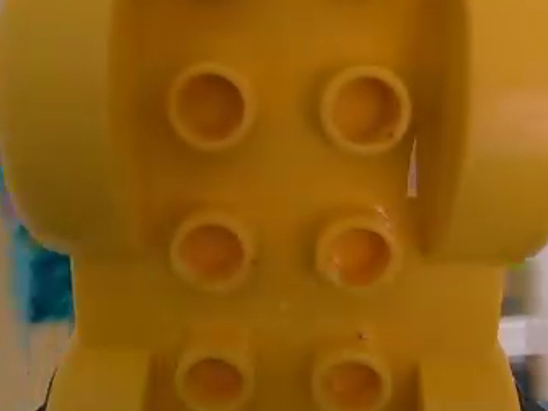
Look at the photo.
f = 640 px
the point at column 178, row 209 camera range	7 cm
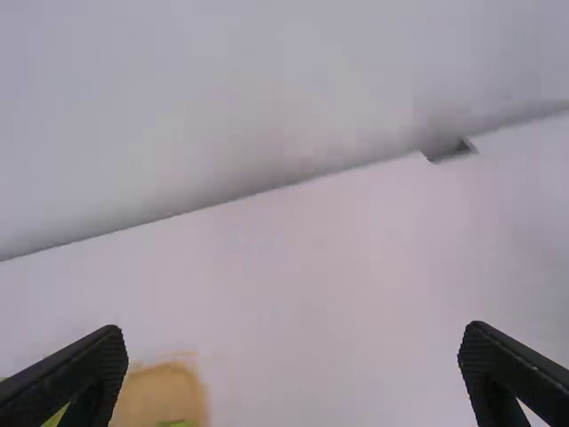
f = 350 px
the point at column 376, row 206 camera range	40 cm
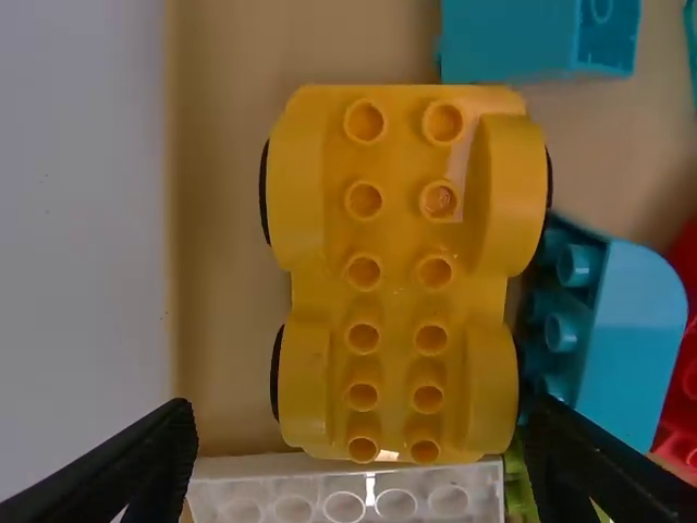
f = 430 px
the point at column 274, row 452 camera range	14 cm
